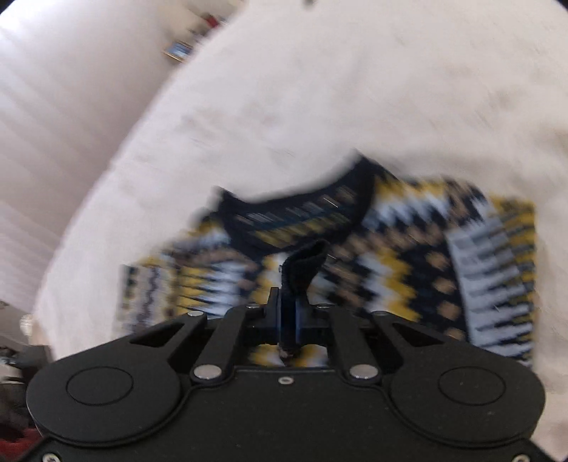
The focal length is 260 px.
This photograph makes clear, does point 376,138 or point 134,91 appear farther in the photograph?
point 134,91

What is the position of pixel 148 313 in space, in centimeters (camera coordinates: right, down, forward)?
(-19.0, 10.5, 30.9)

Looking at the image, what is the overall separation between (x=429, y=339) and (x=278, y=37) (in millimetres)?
728

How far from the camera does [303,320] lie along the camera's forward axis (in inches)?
3.81

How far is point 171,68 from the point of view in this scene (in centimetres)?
141.0

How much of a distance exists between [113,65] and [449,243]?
1.903 meters

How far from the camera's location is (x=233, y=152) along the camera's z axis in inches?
14.76

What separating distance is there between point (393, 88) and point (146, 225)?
44.1 centimetres

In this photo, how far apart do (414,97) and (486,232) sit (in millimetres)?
179

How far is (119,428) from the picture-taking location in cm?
3.3

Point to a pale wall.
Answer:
(53,106)

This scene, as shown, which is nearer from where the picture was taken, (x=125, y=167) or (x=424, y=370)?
(x=424, y=370)

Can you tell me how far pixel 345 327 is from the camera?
3.20 inches

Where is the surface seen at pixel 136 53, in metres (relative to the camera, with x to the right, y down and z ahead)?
(-1.002, -1.191, 1.210)

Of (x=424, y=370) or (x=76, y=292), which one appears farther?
(x=76, y=292)

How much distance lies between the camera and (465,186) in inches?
6.84

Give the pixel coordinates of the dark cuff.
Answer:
(304, 265)

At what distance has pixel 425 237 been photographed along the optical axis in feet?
0.577

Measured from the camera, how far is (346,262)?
8.02 inches
